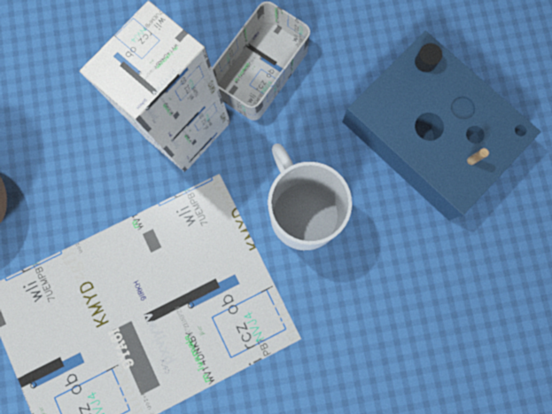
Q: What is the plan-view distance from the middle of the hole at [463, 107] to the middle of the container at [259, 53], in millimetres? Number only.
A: 233
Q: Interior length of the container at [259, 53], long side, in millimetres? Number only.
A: 114
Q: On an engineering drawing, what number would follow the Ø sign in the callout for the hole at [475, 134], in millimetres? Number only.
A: 20
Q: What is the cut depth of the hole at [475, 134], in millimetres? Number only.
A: 14
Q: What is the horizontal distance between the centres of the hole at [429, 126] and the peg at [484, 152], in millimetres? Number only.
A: 58
